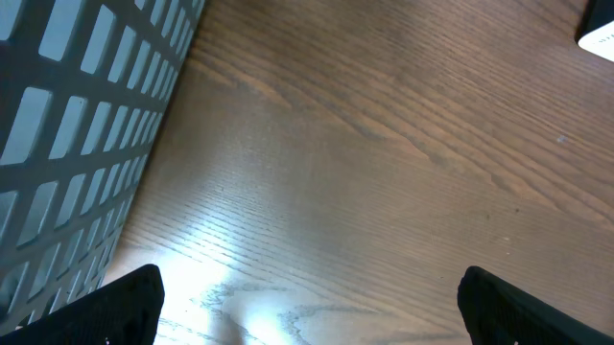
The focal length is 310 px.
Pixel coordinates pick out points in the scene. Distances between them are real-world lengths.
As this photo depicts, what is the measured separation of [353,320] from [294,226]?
0.131 metres

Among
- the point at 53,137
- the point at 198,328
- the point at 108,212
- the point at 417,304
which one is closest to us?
the point at 53,137

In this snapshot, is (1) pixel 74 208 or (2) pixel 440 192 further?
(2) pixel 440 192

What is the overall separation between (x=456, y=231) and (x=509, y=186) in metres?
0.083

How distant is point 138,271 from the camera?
0.280 ft

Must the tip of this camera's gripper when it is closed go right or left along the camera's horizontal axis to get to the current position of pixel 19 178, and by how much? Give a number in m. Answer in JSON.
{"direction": "left", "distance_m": 0.097}

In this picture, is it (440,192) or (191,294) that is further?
(440,192)

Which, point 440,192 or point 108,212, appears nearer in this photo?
point 108,212

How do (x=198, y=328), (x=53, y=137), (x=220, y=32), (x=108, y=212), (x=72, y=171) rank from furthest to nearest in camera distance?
(x=198, y=328) → (x=220, y=32) → (x=108, y=212) → (x=72, y=171) → (x=53, y=137)

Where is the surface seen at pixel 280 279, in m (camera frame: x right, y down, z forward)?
(-0.031, 0.115, 0.338)

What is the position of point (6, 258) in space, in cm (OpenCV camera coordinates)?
(-11.2, 3.1, 11.4)

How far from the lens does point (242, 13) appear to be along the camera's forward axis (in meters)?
0.305

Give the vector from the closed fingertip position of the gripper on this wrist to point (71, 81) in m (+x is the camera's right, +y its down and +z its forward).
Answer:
(-0.086, -0.067, 0.017)

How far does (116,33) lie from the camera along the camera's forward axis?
13.0 cm

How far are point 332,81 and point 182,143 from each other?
164 millimetres

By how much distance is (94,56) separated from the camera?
0.121 m

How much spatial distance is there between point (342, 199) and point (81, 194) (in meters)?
0.238

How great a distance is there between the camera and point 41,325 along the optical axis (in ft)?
0.196

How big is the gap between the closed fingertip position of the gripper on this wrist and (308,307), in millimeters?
275

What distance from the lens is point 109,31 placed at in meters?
0.125

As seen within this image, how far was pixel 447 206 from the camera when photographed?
354mm

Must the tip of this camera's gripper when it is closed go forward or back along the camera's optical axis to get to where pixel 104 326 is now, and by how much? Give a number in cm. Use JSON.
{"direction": "back", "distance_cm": 2.5}

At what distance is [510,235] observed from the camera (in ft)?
1.210

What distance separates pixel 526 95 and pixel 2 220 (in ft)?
1.457

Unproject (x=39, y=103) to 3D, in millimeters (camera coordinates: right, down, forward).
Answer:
(-88, -23, 101)

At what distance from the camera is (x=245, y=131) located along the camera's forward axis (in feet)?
1.040

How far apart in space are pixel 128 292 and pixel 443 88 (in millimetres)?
348
